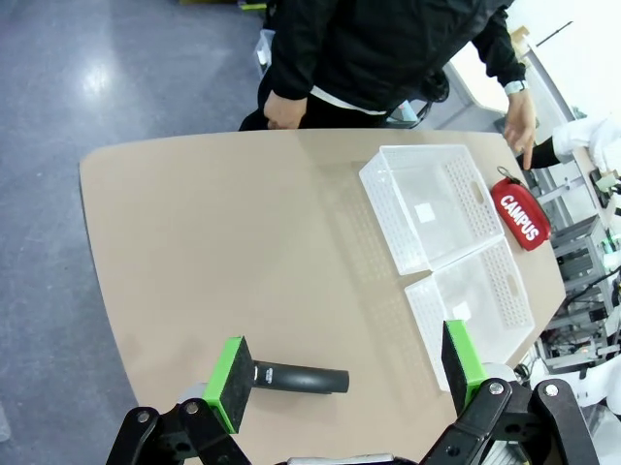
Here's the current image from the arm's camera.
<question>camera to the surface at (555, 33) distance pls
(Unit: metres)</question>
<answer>2.206 metres</answer>
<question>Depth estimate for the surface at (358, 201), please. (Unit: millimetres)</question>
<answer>580 millimetres</answer>
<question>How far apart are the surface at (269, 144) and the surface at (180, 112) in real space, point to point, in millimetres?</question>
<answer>1160 millimetres</answer>
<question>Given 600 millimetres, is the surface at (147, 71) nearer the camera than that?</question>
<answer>No</answer>
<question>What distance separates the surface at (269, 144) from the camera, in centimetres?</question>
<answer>52.2 centimetres</answer>
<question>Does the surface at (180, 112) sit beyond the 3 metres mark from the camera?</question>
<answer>No</answer>
